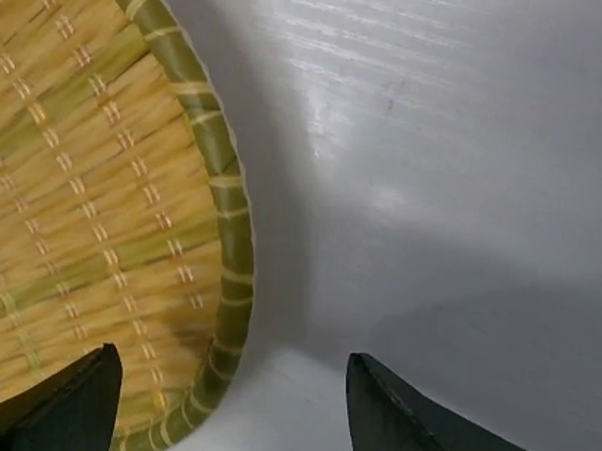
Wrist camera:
Q1. The woven yellow-brown round plate at (13, 155): still ahead of the fingertips after they advance 13 cm in the direction they face?
Options: Yes | No
A1. No

Q2. You're trying to reach the woven yellow-brown round plate at (13, 155). Move left or right?
Options: right | left
A2. left

